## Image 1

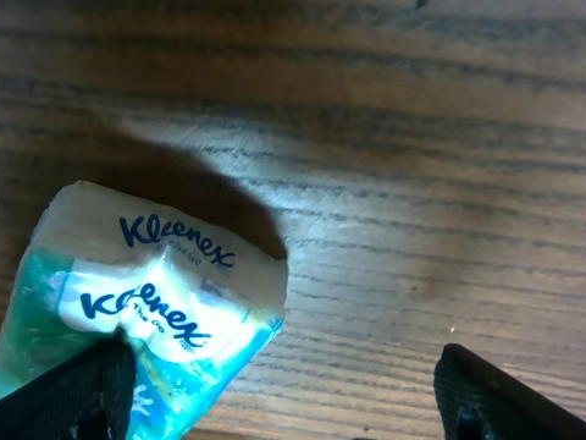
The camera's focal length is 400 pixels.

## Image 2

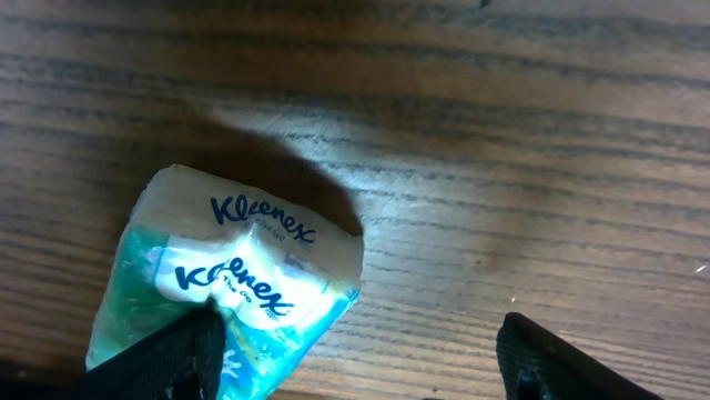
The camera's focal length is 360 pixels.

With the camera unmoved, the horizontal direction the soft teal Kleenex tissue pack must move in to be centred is right.
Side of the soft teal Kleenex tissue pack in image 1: left.
